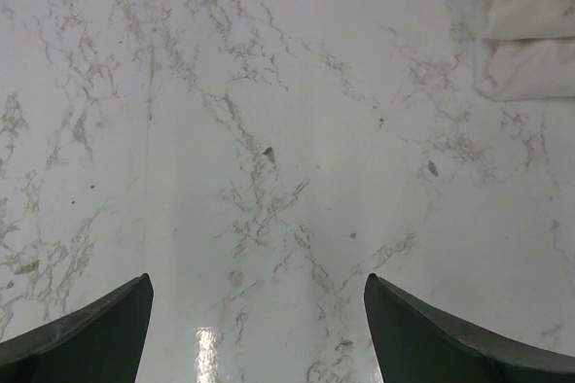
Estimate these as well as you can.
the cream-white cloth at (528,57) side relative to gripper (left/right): Right.
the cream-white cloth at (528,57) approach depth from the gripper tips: 18.8 cm.
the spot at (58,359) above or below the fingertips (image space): Below.
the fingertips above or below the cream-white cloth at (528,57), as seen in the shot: Below.
